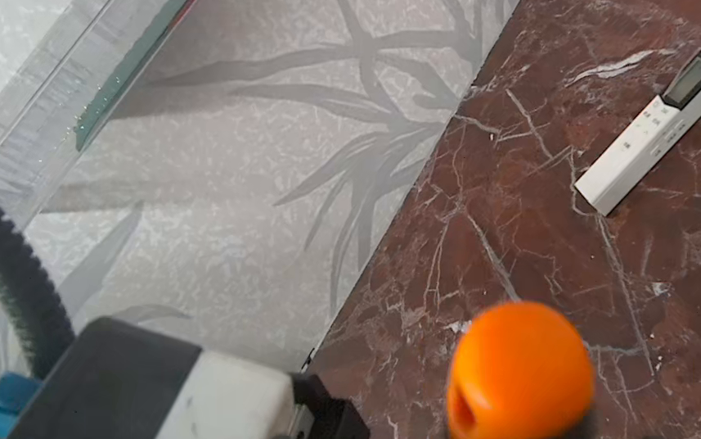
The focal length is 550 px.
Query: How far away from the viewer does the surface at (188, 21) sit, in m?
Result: It's about 0.651 m away.
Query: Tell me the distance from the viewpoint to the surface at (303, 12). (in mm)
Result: 688 mm from the camera.
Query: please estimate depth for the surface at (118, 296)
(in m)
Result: Somewhere near 0.716 m.
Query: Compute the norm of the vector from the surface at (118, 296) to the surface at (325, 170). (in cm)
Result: roughly 27.1 cm
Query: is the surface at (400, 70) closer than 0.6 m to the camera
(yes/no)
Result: No.
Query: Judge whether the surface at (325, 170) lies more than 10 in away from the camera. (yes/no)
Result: Yes.
